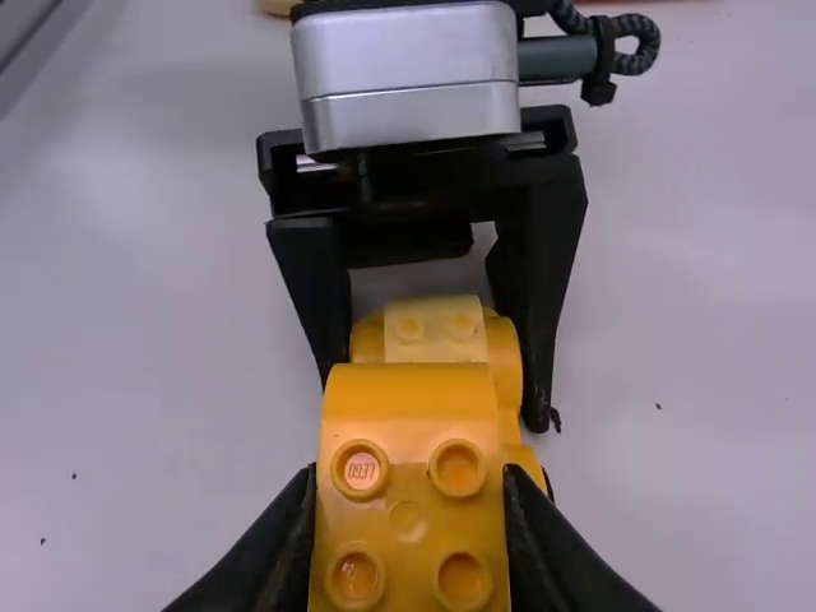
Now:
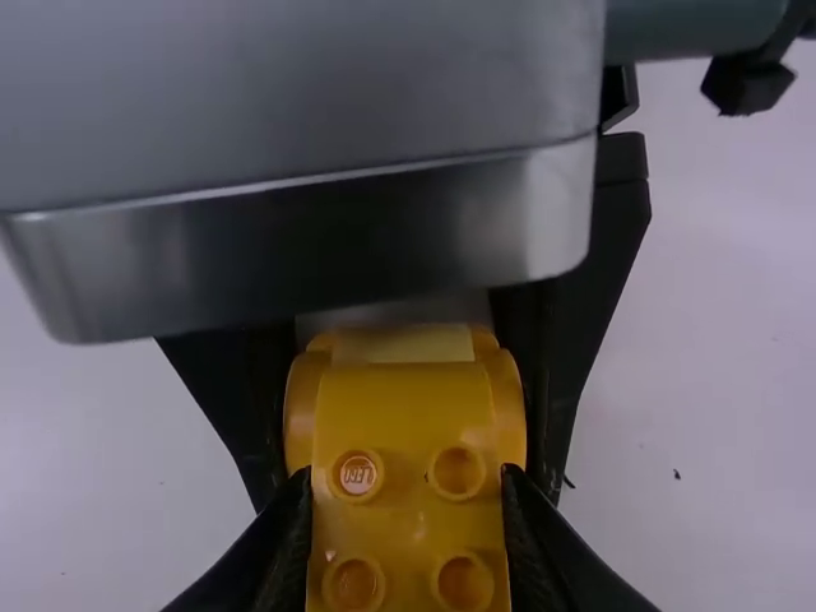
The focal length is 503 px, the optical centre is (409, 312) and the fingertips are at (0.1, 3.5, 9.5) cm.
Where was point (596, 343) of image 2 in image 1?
[563, 287]
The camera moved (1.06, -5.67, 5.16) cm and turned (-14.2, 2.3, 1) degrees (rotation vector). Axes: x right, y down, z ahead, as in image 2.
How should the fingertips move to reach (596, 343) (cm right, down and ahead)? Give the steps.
Same point in image 1: (563, 287)
Lens distortion: small
Without the rotation = (563, 287) rotated by (14.2, -2.3, -1) degrees = (546, 156)
Disparity in y = 156 - 343 = -187 px
Pixels from centre = 156 - 312 = -156 px
Depth = (focal length * move down - pixels from centre * move ahead) / disparity = (503 * (-5.67) - (-156) * 5.16) / (-187) = (-2852.01 - (-804.96)) / (-187) = -2047.05 / (-187) = 10.9 cm
Right of the camera = (x - centre x) * depth / focal length = (596 - 409) * 10.9 / 503 = 4.1 cm
Down from the camera = (y - centre y) * depth / focal length = (343 - 312) * 10.9 / 503 = 0.7 cm
Offset = (right, down, depth) - fingertips = (4.1, 0.7, 10.9) - (0.1, 3.5, 9.5) = (4.0, -2.8, 1.4) cm
If I closed now, would that point be between the fingertips? no
